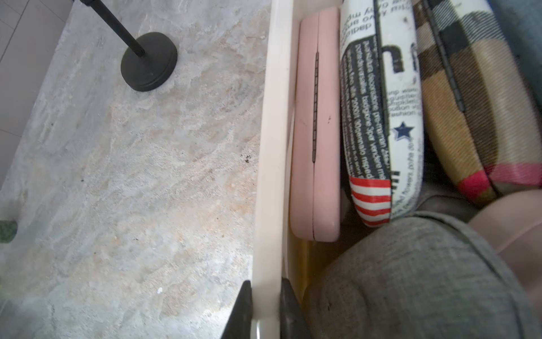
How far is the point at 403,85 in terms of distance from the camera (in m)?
0.100

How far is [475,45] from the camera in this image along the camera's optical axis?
0.100 meters

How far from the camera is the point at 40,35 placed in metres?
0.487

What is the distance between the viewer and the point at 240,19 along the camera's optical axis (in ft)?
1.167

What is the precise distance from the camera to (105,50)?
0.426 m

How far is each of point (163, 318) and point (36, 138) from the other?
1.530 ft

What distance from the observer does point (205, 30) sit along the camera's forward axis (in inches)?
14.58

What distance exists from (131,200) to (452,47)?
40.6 centimetres

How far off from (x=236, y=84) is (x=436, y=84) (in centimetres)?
28.0

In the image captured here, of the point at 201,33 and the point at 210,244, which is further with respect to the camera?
the point at 201,33

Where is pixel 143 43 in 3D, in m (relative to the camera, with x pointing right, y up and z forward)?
(-0.237, 0.254, 0.379)

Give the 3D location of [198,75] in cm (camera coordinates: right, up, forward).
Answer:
(-11.8, 17.9, 35.0)

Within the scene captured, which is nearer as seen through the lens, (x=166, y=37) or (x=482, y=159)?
(x=482, y=159)

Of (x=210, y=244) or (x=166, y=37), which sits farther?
(x=166, y=37)

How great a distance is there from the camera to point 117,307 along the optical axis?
0.940ft

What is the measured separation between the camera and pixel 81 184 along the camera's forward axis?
35.5cm

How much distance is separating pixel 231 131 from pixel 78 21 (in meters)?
0.528
